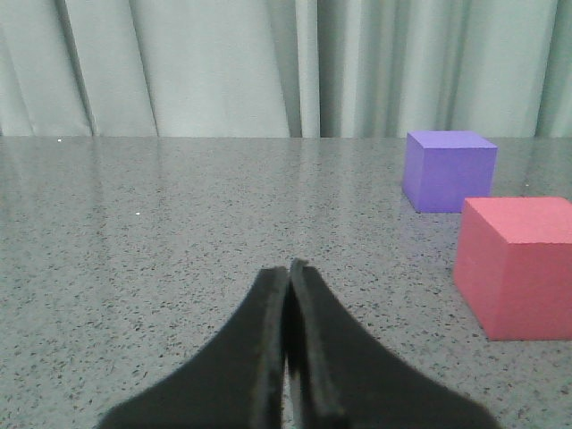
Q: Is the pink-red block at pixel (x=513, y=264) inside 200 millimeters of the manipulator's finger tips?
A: yes
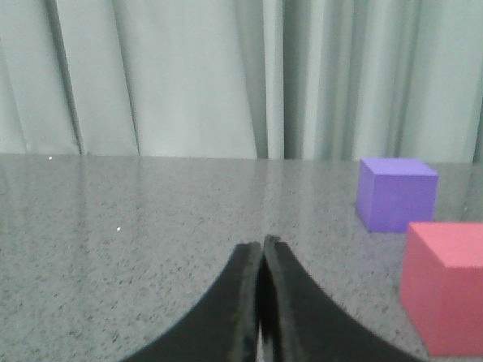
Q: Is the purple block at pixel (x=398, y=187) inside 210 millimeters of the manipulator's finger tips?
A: no
